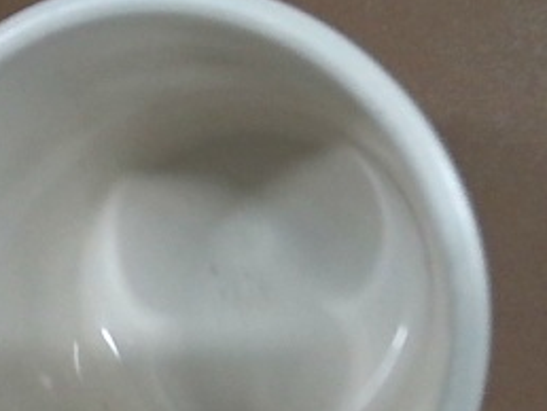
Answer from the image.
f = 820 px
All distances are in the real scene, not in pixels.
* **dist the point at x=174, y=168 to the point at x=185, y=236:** 1.6 centimeters.
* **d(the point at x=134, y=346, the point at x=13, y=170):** 5.9 centimeters.
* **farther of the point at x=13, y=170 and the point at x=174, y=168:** The point at x=174, y=168.
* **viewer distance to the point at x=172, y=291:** 19.3 centimeters.
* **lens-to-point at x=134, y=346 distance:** 19.2 centimeters.
